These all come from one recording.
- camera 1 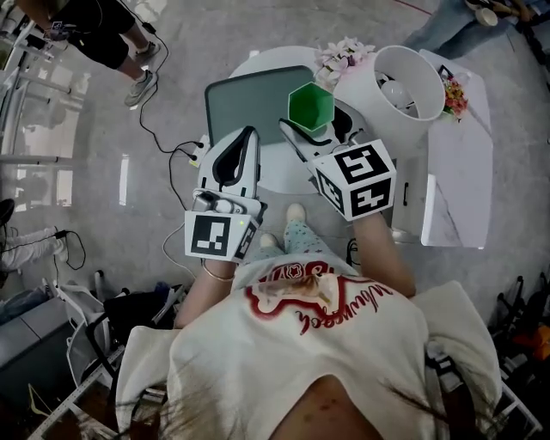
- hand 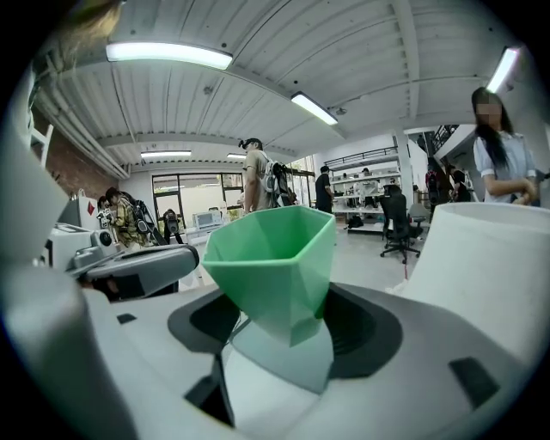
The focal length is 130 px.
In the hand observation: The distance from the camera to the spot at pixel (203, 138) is 2.63 m.
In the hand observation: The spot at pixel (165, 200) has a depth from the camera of 3.84 m.
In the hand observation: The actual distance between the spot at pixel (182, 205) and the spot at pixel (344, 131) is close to 5.99 m.
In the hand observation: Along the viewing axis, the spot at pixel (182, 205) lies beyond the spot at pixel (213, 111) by 2.31 m.
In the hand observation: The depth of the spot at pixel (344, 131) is 3.08 m.
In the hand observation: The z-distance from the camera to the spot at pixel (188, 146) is 2.95 m.
